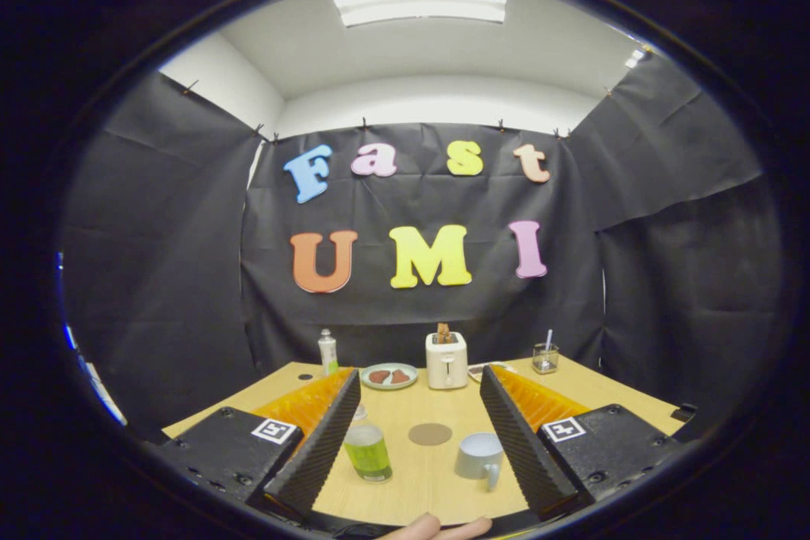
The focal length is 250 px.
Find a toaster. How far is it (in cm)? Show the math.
Pixel: (445, 360)
Opposite edges: (426, 361), (467, 359)
Span in the image = √((467 − 426)² + (361 − 359)²) = 41 px
Real span ≈ 12.0 cm
Distance from the camera = focal length × real span ÷ span in the image = 250 × 12.0 ÷ 41 = 73.2 cm
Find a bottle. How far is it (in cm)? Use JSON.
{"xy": [368, 447], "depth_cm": 23.5}
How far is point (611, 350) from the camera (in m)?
0.89
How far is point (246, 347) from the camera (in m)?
0.85
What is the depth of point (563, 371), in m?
0.67
